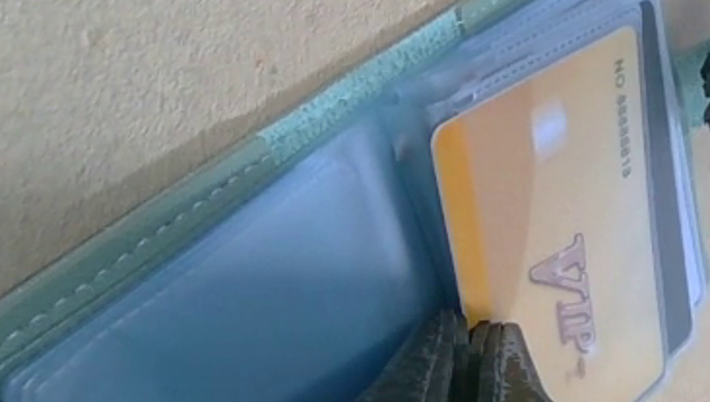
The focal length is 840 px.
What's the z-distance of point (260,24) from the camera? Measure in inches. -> 5.0in.
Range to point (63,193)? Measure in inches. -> 4.5in.
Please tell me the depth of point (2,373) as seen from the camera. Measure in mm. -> 110mm.
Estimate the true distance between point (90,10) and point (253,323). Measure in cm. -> 4.9cm.
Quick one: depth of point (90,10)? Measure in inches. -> 4.4in.
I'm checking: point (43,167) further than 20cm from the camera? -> No.
